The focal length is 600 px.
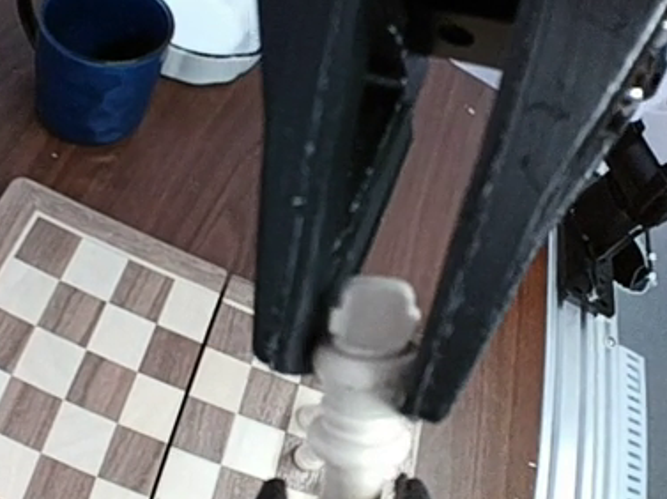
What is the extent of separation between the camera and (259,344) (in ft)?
0.274

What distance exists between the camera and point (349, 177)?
95 millimetres

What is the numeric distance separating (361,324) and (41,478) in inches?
9.61

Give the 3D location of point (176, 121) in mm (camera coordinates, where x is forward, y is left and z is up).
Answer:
(427, 118, 95)

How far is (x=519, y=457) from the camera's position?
409 millimetres

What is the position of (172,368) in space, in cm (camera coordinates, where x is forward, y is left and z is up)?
(31.0, 8.6, -6.5)

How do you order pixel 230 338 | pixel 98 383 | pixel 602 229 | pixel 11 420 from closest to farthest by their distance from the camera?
pixel 11 420, pixel 98 383, pixel 230 338, pixel 602 229

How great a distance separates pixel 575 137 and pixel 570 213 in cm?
53.0

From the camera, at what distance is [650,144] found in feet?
1.485

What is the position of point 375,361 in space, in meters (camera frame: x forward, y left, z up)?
(0.081, -0.006, -0.016)

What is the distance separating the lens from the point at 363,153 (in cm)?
10.4

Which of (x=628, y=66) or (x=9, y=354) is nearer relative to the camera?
(x=628, y=66)

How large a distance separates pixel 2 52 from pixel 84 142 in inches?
4.32

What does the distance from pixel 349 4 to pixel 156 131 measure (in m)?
0.367

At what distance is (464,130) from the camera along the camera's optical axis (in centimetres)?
57.7

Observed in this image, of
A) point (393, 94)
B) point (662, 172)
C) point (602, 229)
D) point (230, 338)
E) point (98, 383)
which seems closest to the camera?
point (393, 94)

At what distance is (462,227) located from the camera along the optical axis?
0.072 m

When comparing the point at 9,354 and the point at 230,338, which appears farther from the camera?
the point at 230,338

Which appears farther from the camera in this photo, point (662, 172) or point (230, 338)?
point (662, 172)

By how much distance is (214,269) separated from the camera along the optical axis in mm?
352

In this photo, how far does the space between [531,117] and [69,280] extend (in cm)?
29.6

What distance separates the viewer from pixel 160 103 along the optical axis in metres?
0.428

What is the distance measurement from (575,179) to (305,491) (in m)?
0.279
